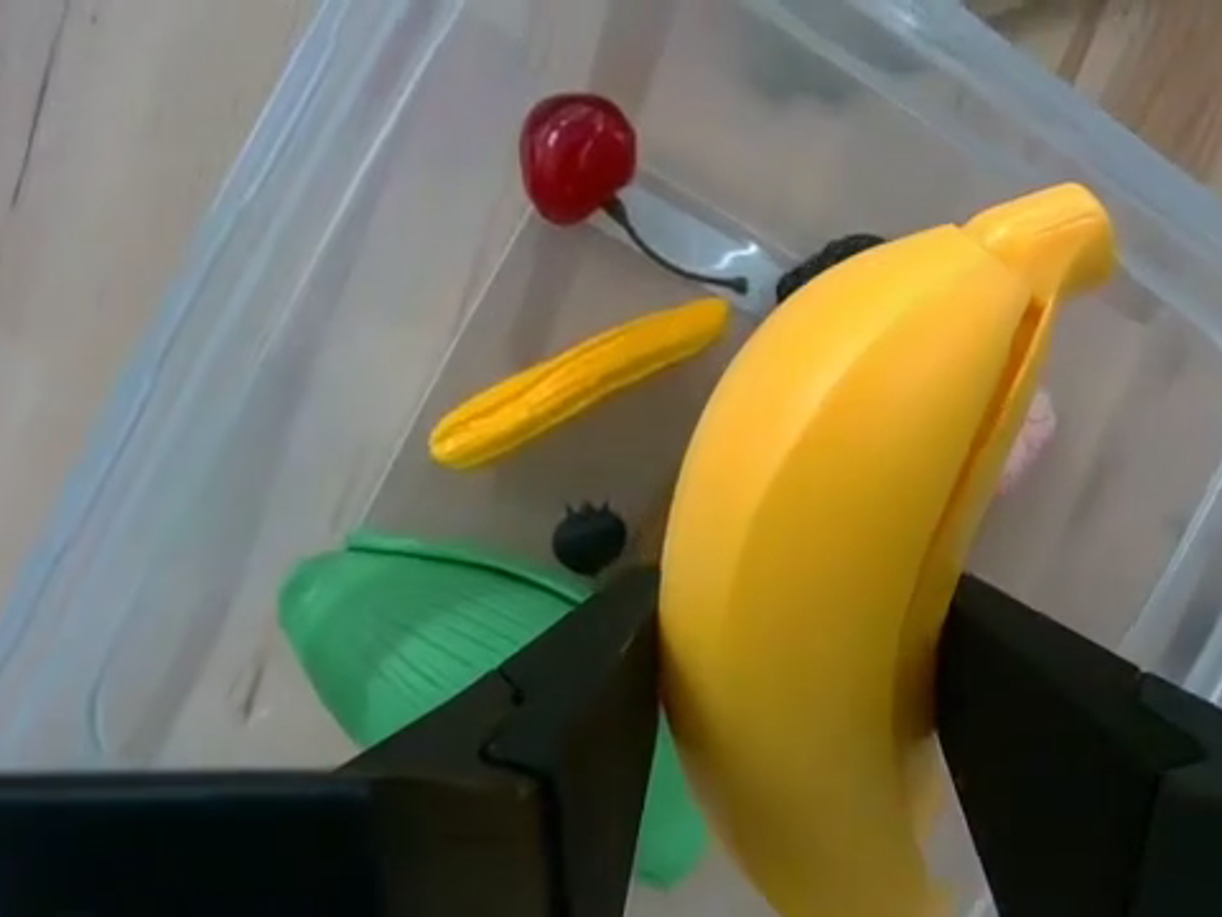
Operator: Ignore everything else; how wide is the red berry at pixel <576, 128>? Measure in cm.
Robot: I'd put it at 2 cm.
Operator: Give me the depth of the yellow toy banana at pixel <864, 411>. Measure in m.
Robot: 0.07 m, roughly.
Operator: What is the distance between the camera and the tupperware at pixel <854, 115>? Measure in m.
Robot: I'd say 0.18 m.
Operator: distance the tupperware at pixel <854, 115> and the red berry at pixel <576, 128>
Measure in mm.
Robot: I get 66 mm.
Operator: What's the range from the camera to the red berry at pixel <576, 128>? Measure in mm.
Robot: Looks like 151 mm.
